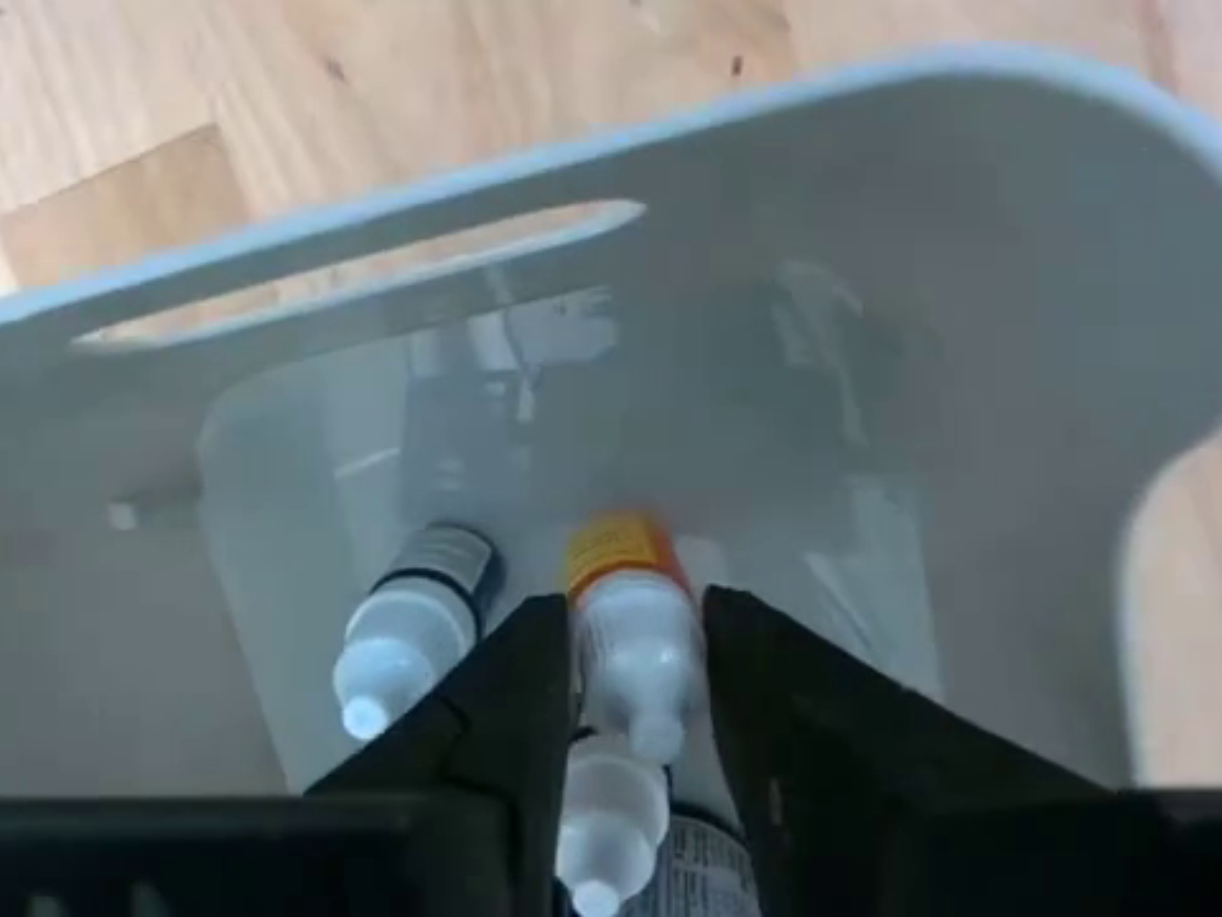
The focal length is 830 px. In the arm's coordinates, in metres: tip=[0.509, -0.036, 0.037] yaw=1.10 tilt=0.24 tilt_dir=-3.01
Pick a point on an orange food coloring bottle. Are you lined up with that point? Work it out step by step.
Orange food coloring bottle: at (625, 625)
Where the gripper would land: (630, 610)
Error right in the picture ≈ 0.000 m
Error up in the picture ≈ 0.002 m
Picture right, in the arm's axes = (cos(yaw), sin(yaw)) = (cos(1.10), sin(1.10)) = (0.454, 0.891)
Picture up, in the arm's axes = (-sin(yaw), cos(yaw)) = (-0.891, 0.454)
Move = error right · picture right + error up · picture up = 0.000 · (0.454, 0.891) + 0.002 · (-0.891, 0.454) = (-0.002, 0.001) m
New position = tip + move = (0.509, -0.036) + (-0.002, 0.001) = (0.507, -0.035) m
Distance to move = √((-0.002)² + 0.001²) = 0.002 m
Lined up (within 0.02 m)? 0.002 < 0.02, so yes
